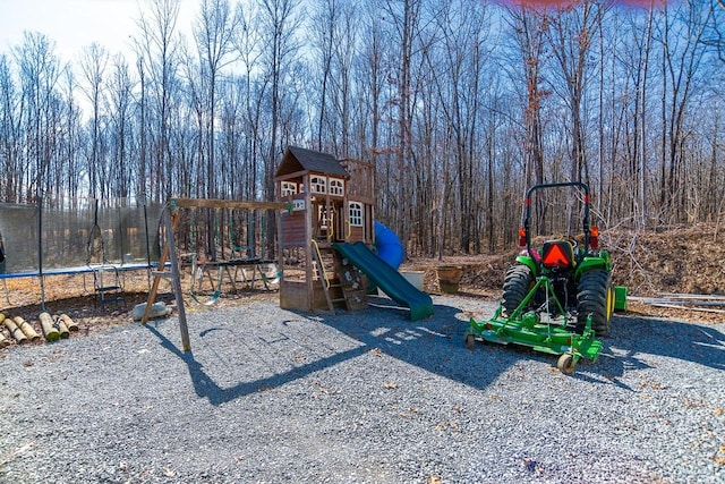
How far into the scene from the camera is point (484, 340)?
5.25m

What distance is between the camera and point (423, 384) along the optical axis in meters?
4.03

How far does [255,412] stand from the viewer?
3471 millimetres

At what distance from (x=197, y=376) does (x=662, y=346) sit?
19.5ft

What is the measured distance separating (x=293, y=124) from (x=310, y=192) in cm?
1902

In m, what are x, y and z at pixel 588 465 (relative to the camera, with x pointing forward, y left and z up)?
(2.57, -1.49, -1.47)

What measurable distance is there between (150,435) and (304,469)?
1.36 m

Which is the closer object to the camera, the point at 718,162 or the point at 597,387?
the point at 597,387

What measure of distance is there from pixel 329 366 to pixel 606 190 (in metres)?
23.9

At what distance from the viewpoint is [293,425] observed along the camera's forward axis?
3.22 metres

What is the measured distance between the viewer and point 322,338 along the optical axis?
233 inches

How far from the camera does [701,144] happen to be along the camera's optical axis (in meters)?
24.7

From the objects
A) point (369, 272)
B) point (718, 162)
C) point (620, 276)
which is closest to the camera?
point (369, 272)

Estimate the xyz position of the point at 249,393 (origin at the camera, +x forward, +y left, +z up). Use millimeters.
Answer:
(3885, 1118, -1506)

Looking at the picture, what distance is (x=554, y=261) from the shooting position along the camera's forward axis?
548cm

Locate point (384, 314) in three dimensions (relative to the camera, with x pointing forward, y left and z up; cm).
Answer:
(763, -43, -141)

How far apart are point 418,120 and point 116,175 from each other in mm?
21177

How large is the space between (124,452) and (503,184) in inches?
1250

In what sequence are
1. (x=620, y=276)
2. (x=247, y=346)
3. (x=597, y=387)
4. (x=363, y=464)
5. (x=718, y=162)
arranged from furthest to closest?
(x=718, y=162)
(x=620, y=276)
(x=247, y=346)
(x=597, y=387)
(x=363, y=464)

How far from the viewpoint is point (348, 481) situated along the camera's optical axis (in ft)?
8.09

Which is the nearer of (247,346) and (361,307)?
(247,346)

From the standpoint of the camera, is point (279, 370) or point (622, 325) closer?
point (279, 370)

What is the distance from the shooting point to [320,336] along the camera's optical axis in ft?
19.8
